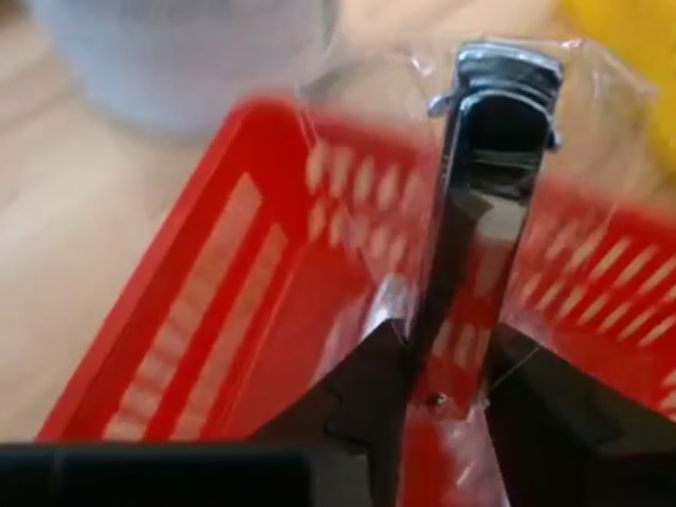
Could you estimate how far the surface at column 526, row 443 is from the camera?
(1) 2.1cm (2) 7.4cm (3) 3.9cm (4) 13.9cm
(2) 7.4cm

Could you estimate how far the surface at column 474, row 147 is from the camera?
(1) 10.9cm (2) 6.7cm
(2) 6.7cm

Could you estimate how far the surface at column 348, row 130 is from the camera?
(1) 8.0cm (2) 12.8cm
(2) 12.8cm

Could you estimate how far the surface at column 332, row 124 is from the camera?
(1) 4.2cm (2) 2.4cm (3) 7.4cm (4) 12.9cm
(4) 12.9cm

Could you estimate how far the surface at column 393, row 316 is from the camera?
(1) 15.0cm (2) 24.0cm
(1) 15.0cm

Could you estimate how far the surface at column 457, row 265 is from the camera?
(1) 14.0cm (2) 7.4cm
(2) 7.4cm

